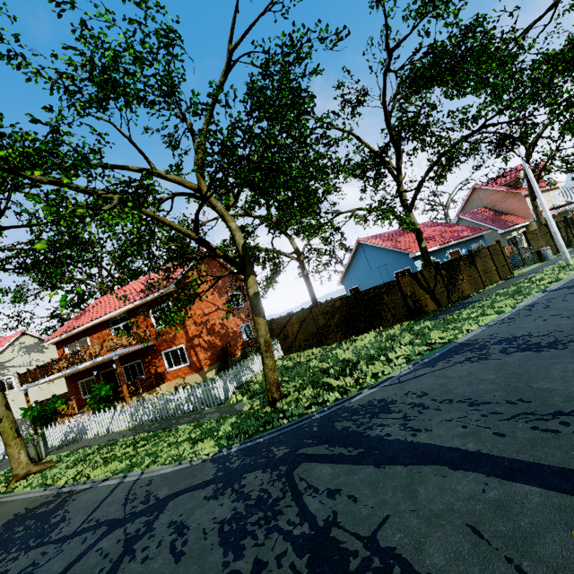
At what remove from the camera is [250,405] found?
34.1 feet

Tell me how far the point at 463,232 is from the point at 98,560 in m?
30.4

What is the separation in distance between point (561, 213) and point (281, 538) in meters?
44.2

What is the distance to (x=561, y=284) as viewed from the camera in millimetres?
12867

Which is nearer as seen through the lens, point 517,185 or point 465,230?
point 465,230

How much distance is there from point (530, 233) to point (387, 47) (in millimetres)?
18306

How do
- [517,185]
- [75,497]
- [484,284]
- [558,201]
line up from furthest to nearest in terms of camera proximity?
[558,201] > [517,185] > [484,284] > [75,497]

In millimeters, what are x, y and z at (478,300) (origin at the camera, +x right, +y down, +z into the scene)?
(10195, 692, 15281)

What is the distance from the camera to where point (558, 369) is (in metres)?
5.68

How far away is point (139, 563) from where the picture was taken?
14.2 feet

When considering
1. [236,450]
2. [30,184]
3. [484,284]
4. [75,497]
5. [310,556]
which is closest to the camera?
[310,556]

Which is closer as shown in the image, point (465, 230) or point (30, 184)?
point (30, 184)

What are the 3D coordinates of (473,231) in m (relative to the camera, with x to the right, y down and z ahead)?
(17.21, -5.07, 26.41)

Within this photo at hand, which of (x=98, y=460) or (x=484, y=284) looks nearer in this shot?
(x=98, y=460)

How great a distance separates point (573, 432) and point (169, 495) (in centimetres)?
721

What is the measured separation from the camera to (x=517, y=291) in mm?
14156

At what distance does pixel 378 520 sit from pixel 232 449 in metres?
4.72

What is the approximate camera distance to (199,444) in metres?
8.38

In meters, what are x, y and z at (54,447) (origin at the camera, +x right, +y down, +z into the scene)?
(-12.33, 8.53, 15.20)

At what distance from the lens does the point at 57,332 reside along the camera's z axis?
925 inches

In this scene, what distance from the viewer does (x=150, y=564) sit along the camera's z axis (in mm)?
4219

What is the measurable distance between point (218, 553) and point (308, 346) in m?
14.2

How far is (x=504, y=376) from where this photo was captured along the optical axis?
6191 millimetres
